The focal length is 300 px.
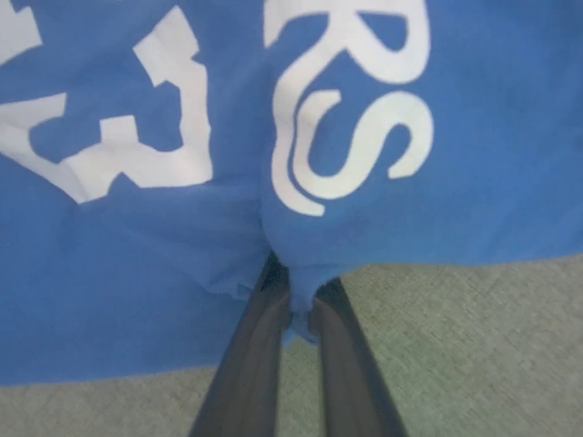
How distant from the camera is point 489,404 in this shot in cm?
9.8

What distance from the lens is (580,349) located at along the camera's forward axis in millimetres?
93

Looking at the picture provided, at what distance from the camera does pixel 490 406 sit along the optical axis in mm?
98

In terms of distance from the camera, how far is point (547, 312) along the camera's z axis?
9.5 centimetres
